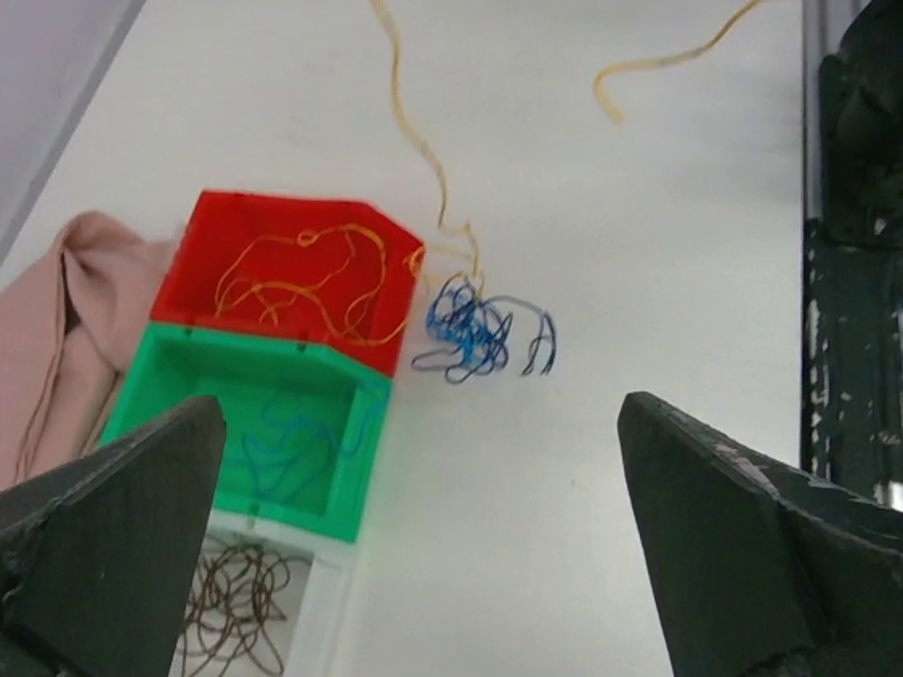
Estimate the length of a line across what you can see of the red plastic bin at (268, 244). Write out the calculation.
Actual span ≈ 18.4 cm
Edge pixels: (182, 244), (412, 297)
Span in the image = √((412 - 182)² + (297 - 244)²) = 236 px
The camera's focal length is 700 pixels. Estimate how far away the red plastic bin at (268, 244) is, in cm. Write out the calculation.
Depth = focal length × actual span / span in the image = 700 × 18.4 / 236 = 54.6 cm
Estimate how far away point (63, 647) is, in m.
0.083
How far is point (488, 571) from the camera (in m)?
0.476
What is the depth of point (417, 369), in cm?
54.9
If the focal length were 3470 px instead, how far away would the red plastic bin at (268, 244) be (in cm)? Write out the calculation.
Depth = focal length × actual span / span in the image = 3470 × 18.4 / 236 = 270.5 cm
